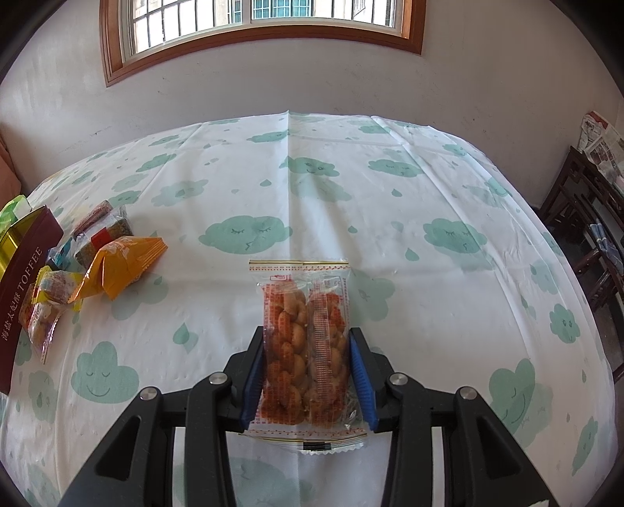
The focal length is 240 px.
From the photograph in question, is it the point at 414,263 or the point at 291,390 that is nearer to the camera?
the point at 291,390

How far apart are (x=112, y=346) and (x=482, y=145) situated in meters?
1.589

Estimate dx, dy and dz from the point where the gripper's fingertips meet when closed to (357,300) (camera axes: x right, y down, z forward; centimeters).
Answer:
(3.0, -1.7, 1.5)

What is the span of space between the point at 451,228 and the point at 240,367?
20.8 centimetres

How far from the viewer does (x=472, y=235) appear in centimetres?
18.8

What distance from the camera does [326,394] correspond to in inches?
3.80

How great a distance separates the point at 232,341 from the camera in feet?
0.415

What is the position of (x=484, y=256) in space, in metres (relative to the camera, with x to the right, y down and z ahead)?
(0.159, -0.012, 0.172)

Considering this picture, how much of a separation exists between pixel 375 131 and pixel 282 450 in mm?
429

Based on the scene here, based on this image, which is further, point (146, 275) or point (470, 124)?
point (470, 124)

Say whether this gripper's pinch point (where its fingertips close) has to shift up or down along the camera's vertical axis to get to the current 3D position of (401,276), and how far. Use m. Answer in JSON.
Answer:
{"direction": "up", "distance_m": 0.032}

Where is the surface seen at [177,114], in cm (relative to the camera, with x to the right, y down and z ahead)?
(-62.1, -74.6, 85.0)

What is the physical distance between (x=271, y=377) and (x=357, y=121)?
1.462ft

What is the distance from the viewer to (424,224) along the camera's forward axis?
0.635 feet

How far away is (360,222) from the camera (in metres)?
0.191

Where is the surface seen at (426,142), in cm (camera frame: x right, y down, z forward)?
(20.8, -22.3, 33.9)

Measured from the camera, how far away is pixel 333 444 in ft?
0.293

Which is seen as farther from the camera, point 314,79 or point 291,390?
point 314,79

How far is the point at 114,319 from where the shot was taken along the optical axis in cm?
12.8

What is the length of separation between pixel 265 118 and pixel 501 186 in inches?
16.81

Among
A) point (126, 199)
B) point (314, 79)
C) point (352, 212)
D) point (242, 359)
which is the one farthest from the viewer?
point (314, 79)

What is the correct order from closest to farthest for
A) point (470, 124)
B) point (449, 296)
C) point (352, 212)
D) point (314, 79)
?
1. point (449, 296)
2. point (352, 212)
3. point (314, 79)
4. point (470, 124)

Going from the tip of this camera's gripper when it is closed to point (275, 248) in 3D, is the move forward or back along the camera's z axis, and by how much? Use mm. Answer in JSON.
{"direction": "forward", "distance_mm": 40}

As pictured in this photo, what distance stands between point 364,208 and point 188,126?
43.0cm

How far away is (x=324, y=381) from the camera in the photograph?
0.325 ft

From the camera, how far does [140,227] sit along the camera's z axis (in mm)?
188

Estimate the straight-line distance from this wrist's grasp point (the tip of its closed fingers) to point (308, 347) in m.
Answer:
0.022
